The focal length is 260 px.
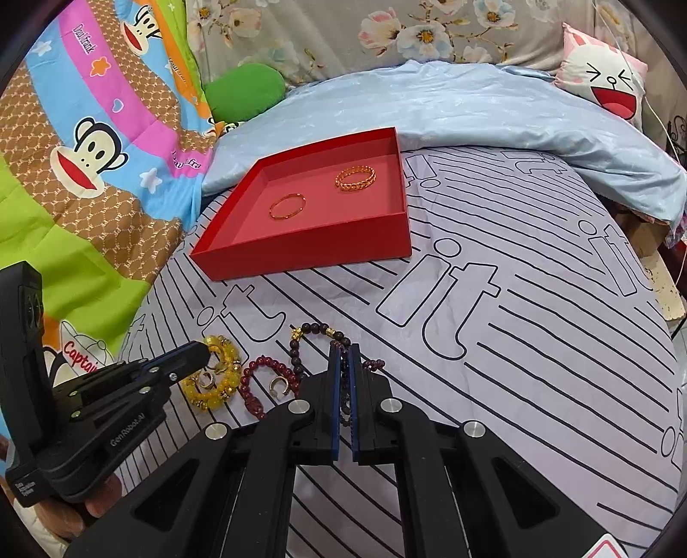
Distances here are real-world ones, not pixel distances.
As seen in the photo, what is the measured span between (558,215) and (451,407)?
0.24 m

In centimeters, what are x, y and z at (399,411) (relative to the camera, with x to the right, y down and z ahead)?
(1.7, 3.7, 7.4)

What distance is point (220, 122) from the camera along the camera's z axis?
76.8 centimetres

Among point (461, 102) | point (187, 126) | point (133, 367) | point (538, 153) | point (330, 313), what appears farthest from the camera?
point (187, 126)

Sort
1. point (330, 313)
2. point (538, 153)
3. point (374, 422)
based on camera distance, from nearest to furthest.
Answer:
point (374, 422) → point (330, 313) → point (538, 153)

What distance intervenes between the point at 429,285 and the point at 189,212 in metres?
0.48

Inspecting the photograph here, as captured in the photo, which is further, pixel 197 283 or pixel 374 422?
pixel 197 283

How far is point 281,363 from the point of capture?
0.665 ft

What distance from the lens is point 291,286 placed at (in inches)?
10.15

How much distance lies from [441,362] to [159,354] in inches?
11.80

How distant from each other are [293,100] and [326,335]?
962 millimetres

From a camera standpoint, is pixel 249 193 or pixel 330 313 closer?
pixel 330 313

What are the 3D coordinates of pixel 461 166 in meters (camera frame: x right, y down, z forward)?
(0.159, -0.168, 0.312)

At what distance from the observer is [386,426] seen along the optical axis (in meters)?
0.07

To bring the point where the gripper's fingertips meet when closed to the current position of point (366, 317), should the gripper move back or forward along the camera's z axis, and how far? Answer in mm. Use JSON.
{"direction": "forward", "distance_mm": 83}

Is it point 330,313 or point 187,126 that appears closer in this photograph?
point 330,313

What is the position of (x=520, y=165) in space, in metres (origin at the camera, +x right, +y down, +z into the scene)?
(0.250, -0.176, 0.287)

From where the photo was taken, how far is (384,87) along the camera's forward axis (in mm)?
620

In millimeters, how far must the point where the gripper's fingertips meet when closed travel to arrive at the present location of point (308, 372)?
79

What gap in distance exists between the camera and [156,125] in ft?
1.49

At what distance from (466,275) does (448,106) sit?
41.4cm

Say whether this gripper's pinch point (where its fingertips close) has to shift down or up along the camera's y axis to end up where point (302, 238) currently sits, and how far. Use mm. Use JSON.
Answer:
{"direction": "up", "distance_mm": 81}

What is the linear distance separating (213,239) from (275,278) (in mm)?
112

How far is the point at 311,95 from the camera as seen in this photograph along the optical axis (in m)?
0.77

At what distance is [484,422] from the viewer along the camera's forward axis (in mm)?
137

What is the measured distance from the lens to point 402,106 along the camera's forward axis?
0.45 metres

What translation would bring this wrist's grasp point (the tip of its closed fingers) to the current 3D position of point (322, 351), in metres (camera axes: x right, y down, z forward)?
(-0.019, 0.013, 0.076)
